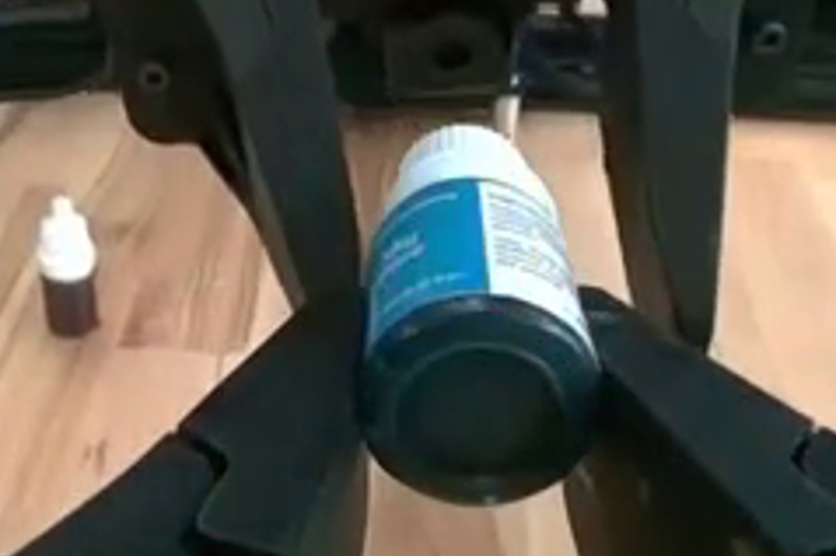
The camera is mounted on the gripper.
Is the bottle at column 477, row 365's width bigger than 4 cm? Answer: No.
